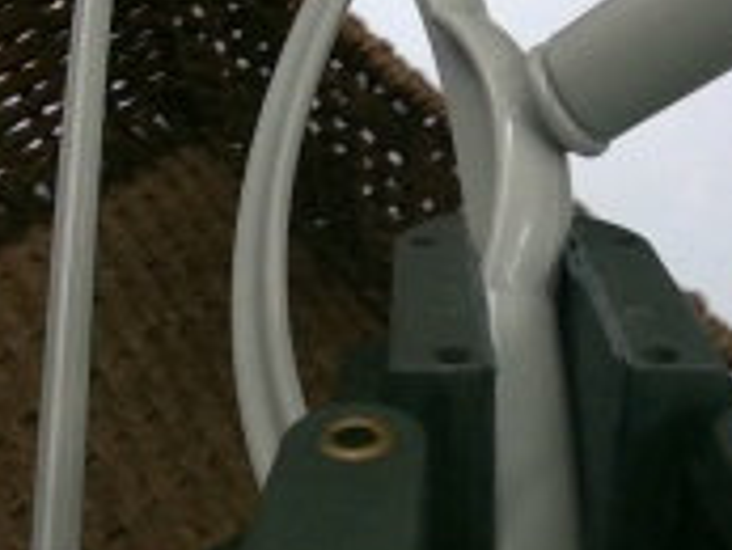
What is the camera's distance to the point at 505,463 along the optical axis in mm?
88

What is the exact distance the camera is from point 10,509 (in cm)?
28.0

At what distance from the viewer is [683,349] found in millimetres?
78

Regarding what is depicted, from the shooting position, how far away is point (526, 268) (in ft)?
0.33

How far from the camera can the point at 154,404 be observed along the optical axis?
0.30m

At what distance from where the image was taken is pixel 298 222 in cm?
32.8

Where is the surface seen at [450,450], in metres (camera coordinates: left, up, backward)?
(-0.007, -0.015, -0.079)

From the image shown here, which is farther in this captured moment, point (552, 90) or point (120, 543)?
point (120, 543)

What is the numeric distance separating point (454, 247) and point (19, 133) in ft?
0.88

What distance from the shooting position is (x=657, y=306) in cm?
8.6

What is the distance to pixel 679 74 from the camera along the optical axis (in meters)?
0.10

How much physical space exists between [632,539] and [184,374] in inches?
9.57

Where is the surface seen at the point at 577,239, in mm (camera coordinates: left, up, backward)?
(-25, 4, -107)

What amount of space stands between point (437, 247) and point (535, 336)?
0.060ft

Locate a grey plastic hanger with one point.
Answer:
[505,175]

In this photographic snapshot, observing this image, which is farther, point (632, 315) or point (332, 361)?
point (332, 361)

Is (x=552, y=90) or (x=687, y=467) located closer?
(x=687, y=467)

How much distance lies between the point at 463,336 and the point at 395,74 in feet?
0.52
